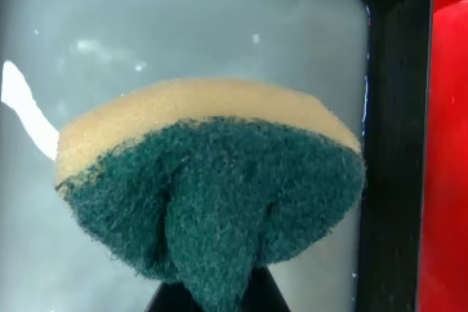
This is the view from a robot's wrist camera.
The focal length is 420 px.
> please estimate depth for the green sponge
Measure in centimetres.
7.2
> Confirm or deny: the green sponge is wider than 2cm.
Yes.
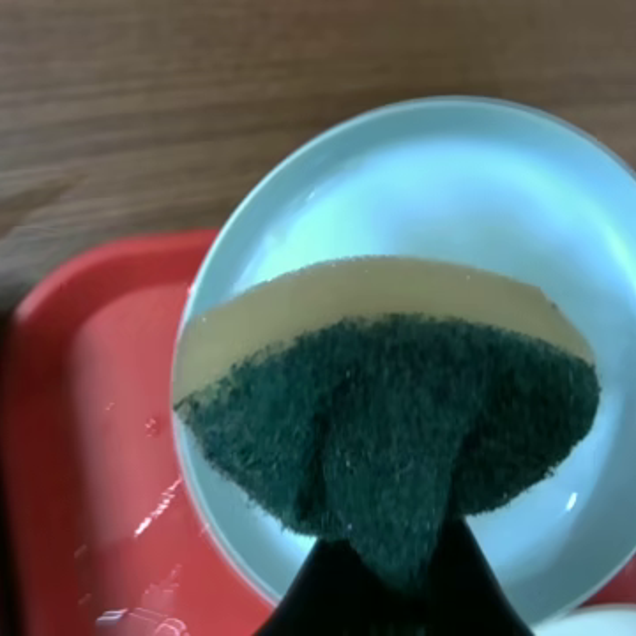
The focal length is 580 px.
> please estimate depth for the green sponge
Measure in centimetres.
7.1
